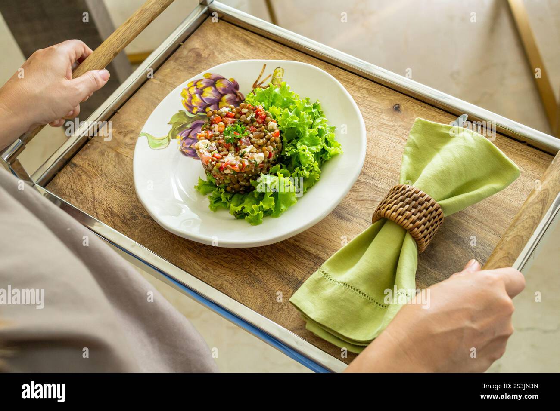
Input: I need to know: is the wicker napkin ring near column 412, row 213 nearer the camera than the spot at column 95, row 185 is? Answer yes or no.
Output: Yes.
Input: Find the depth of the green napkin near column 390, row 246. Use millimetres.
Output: 841 mm.
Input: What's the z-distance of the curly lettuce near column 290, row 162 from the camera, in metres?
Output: 0.938 m.
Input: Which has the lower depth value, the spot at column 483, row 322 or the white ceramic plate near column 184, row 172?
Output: The spot at column 483, row 322.
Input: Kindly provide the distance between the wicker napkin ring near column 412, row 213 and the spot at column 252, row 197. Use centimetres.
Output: 19.3 cm.
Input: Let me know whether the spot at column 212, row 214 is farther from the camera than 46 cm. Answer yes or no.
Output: Yes.
